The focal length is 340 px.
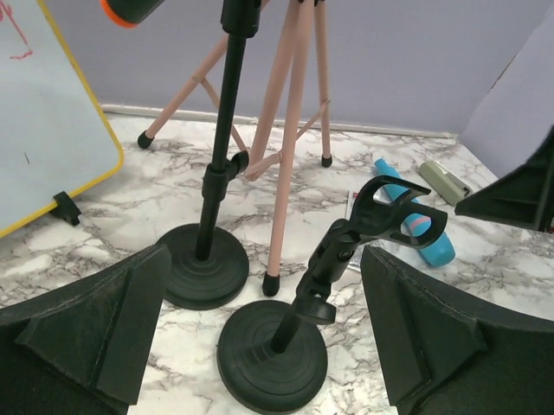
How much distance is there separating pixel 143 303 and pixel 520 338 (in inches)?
4.35

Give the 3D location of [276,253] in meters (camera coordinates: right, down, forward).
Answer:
(-0.004, 0.046, 0.372)

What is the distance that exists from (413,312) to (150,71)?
590mm

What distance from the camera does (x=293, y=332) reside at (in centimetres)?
29.8

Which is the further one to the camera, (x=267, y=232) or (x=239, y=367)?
(x=267, y=232)

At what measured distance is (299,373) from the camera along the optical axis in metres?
0.319

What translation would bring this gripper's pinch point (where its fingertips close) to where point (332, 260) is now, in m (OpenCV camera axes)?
(0.041, 0.013, 0.071)

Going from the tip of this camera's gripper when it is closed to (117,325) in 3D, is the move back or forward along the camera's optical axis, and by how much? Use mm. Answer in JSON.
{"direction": "back", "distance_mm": 49}

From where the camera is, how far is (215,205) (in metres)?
0.318

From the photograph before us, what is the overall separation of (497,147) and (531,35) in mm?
239

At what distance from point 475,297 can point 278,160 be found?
28.6cm

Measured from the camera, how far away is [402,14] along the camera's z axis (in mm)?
609

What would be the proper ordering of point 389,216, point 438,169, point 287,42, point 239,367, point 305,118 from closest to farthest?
point 389,216, point 239,367, point 287,42, point 438,169, point 305,118

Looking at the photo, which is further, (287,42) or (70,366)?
(287,42)

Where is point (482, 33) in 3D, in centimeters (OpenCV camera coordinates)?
(41.5, -36.6, 68.7)

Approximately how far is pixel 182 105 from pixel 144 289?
556 mm

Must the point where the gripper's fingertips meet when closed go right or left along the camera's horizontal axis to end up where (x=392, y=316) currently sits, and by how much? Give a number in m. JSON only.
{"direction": "right", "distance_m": 0.043}

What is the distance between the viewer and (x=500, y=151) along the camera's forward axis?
0.792m

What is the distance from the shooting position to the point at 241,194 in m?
0.498

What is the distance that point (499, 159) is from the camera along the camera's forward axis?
79.5 centimetres

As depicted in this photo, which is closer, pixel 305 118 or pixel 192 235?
pixel 192 235

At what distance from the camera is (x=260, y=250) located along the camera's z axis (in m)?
0.434

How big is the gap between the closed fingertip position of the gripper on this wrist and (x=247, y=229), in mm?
307

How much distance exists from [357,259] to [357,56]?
1.341ft

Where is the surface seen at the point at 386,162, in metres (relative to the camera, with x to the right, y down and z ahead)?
(0.214, -0.100, 0.680)

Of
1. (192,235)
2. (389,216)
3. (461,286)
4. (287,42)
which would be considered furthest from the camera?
(461,286)

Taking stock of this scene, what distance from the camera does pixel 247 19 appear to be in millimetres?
205
